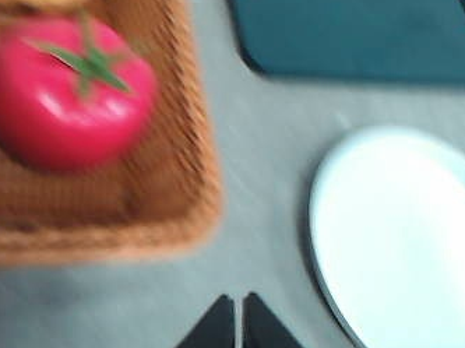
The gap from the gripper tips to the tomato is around 195 mm.
